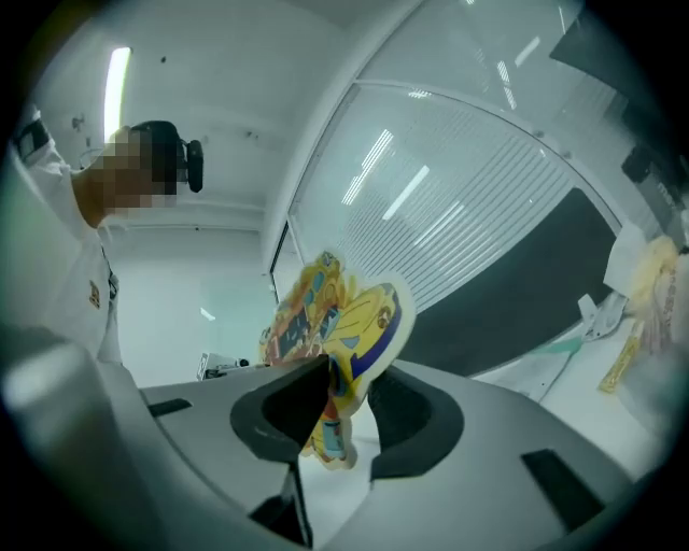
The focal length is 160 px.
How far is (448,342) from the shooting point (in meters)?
0.415

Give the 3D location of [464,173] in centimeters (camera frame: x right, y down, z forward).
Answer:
(35.7, -30.7, 38.0)

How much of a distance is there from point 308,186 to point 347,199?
597 mm

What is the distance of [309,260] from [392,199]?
0.748 metres

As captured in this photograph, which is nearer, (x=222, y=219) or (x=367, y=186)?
(x=367, y=186)

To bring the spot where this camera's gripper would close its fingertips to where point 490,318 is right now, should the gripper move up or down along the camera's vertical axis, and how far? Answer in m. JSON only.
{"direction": "down", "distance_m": 0.057}

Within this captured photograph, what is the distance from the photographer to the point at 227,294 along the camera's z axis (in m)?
1.663

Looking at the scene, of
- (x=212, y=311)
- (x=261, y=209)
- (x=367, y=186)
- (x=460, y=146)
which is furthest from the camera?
(x=261, y=209)

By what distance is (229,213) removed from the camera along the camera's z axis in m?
2.193

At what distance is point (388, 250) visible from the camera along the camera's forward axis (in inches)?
24.59

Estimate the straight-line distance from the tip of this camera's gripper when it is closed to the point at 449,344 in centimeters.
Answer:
46.2

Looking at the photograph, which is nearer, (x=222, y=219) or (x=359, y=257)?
(x=359, y=257)

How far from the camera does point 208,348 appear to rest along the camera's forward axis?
49.09 inches

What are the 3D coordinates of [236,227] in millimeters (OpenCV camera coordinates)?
(-1775, -763, 2270)

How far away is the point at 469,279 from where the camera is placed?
1.262 ft

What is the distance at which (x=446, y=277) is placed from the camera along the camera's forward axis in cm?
44.7

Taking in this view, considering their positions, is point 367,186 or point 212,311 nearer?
point 367,186

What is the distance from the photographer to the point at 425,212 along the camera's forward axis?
1.625 feet

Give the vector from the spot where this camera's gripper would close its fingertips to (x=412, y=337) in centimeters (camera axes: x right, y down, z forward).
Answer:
(23.2, 16.0, 40.4)

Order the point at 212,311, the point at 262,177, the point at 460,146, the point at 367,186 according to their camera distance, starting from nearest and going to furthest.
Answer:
the point at 460,146 < the point at 367,186 < the point at 212,311 < the point at 262,177

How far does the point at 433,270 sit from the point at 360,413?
0.533m

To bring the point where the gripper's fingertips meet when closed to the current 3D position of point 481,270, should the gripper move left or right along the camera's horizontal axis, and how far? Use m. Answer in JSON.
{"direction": "right", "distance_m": 0.369}

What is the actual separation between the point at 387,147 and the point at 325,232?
0.581 metres

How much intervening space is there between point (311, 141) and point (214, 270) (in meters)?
1.871

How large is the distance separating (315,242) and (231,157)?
2048mm

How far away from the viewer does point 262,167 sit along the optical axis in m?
1.960

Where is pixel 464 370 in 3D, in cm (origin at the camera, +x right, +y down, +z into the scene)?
(34.3, 27.9, 37.1)
